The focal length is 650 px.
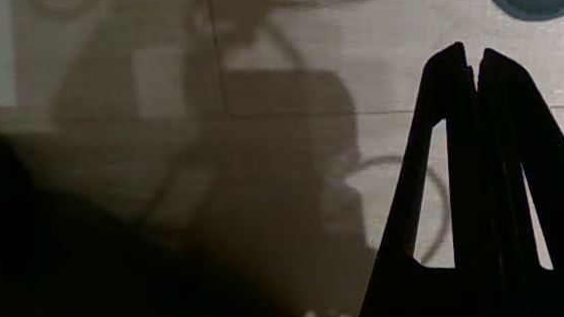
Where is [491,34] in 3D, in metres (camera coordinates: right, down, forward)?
(0.146, -0.086, 0.431)

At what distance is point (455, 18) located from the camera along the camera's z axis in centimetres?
43.0

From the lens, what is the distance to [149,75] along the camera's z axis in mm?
494

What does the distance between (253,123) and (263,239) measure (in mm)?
106

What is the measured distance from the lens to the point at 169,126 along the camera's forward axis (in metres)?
0.513

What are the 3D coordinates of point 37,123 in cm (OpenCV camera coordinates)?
(-17.6, -2.9, 52.8)

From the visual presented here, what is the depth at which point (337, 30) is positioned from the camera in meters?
0.450

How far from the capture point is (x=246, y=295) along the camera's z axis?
1.919 ft

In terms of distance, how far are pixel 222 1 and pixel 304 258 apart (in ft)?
0.731

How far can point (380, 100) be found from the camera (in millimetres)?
471

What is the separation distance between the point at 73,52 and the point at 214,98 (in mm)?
102

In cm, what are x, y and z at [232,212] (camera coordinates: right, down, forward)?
(-3.7, 4.2, 54.4)

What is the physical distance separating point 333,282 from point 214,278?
0.100m

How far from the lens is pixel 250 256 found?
56.3cm

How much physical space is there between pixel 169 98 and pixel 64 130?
85 mm

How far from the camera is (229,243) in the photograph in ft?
1.837

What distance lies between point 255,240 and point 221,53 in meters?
0.162

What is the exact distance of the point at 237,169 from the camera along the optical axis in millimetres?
522
